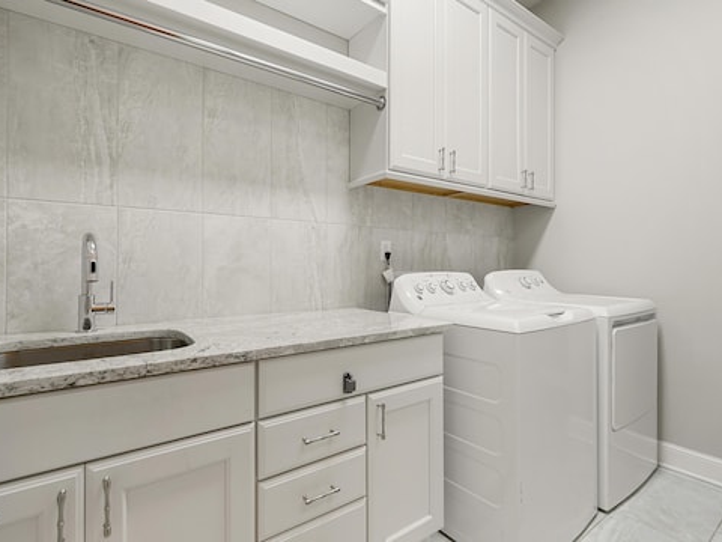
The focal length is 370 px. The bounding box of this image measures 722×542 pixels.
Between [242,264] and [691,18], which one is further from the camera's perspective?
[691,18]

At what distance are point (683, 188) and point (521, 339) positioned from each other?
1605mm

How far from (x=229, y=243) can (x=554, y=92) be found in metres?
2.45

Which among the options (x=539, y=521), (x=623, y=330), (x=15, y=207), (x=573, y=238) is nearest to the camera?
(x=15, y=207)

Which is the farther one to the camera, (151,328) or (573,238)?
(573,238)

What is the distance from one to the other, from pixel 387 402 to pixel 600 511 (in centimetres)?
133

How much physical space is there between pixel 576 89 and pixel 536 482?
2429 mm

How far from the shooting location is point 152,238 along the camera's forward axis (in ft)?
4.55

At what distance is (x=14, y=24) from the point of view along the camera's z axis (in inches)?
44.9

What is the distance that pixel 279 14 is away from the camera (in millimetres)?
1714

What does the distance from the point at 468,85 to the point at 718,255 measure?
1595 millimetres

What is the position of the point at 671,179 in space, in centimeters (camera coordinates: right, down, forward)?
(175, -52, 223)

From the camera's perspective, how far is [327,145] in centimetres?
188

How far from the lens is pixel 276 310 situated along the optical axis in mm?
1706

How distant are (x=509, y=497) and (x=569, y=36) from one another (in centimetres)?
285

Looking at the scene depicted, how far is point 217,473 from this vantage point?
940 millimetres

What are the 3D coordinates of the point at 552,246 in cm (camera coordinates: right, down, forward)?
(134, -18, 272)

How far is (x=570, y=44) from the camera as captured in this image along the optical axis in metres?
2.62

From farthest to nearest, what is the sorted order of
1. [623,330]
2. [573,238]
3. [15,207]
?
[573,238] → [623,330] → [15,207]

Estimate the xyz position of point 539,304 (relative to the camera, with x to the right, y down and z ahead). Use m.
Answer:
(0.91, 0.18, 1.99)

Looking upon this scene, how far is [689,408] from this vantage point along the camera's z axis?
217cm

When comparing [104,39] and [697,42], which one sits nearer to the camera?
[104,39]

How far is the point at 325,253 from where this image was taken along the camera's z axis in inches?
73.7
